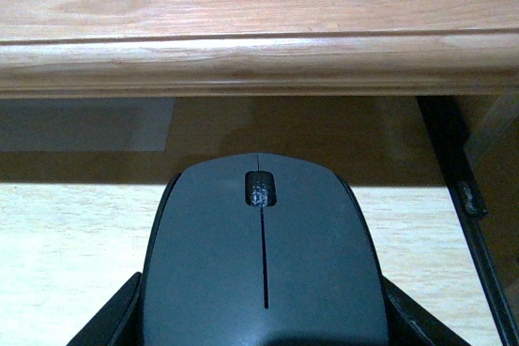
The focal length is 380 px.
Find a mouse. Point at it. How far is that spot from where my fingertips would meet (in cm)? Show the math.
Where the fingertips would meet: pixel (248, 284), depth ≈ 10.0 cm
Mouse: pixel (263, 326), depth ≈ 7.7 cm
Ahead = object depth − fingertip depth = 7.7 − 10.0 = -2.3 cm
Right of the fingertips ≈ 0.1 cm
Down from the fingertips ≈ 0.4 cm
Straight-line distance = √(ahead² + right² + down²) = √((-2.3)² + 0.1² + 0.4²) = 2.3 cm
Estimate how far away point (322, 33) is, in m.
0.121
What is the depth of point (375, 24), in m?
0.121
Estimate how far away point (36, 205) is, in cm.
19.4
